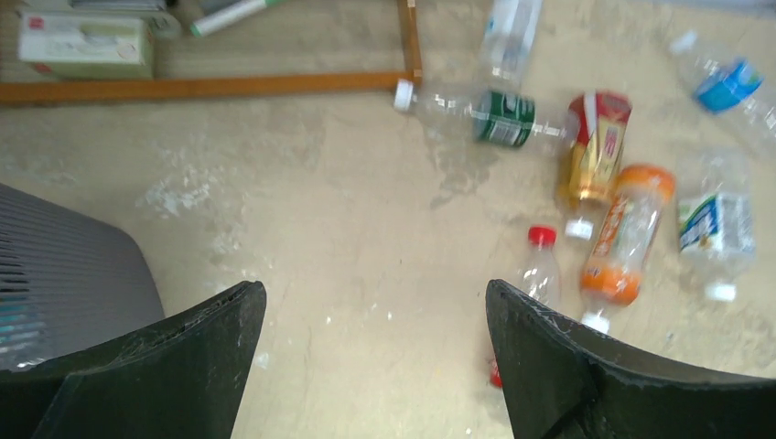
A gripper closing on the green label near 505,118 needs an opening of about 67 millimetres.
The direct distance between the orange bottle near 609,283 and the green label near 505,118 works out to 226 millimetres.
